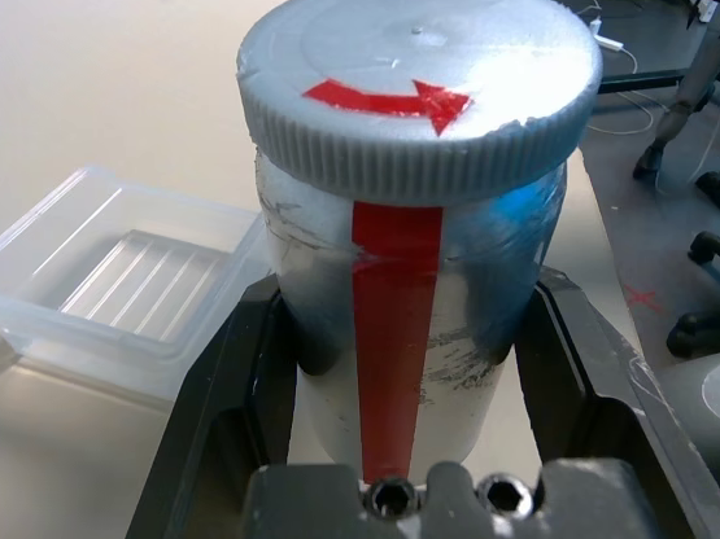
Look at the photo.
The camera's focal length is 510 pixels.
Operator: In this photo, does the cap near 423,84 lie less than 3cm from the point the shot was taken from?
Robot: No
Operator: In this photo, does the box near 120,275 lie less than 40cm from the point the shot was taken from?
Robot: Yes
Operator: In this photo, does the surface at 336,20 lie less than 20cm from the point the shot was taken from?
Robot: Yes
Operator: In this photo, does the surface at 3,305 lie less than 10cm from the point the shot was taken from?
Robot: No
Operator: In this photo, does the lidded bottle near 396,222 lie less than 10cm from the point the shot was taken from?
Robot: Yes
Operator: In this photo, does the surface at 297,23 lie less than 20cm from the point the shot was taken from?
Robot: Yes
